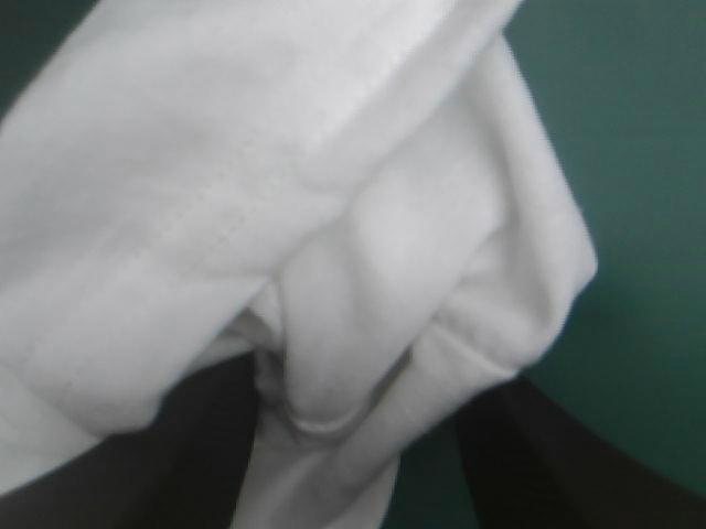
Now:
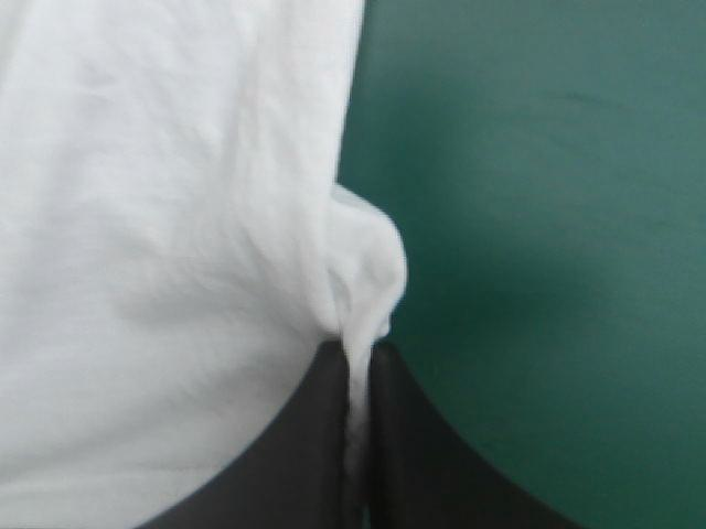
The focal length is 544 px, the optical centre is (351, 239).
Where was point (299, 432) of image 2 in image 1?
on the gripper
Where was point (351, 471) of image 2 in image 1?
on the gripper
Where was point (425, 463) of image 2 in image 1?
on the gripper
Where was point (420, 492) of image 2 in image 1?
on the gripper
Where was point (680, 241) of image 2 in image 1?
out of view
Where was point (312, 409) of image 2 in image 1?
on the gripper
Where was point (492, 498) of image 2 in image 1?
on the gripper
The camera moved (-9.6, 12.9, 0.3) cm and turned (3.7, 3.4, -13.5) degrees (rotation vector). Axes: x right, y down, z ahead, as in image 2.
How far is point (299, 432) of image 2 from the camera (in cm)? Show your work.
Same point in image 1: it moves with the camera, so can't triangulate
Estimated depth ≈ 8.2 cm
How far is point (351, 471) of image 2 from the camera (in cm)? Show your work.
Same point in image 1: it moves with the camera, so can't triangulate
Estimated depth ≈ 10.8 cm
